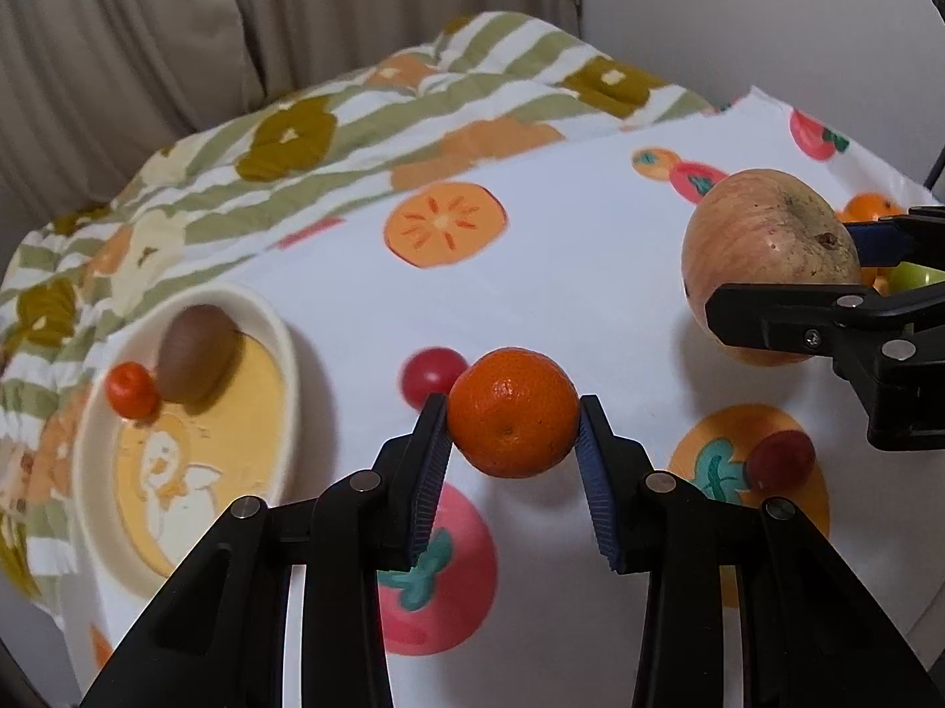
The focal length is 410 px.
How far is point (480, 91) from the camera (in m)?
0.707
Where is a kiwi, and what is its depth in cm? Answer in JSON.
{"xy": [197, 353], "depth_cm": 17.7}
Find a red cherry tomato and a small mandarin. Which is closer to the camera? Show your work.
Red cherry tomato: at (431, 374), depth ≈ 17.3 cm
Small mandarin: at (513, 413), depth ≈ 9.9 cm
Comparison: 9.9 < 17.3
Answer: small mandarin
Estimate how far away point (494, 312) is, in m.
0.220
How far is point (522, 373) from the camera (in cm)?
10.5
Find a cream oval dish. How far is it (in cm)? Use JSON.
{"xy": [284, 360], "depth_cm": 17.0}
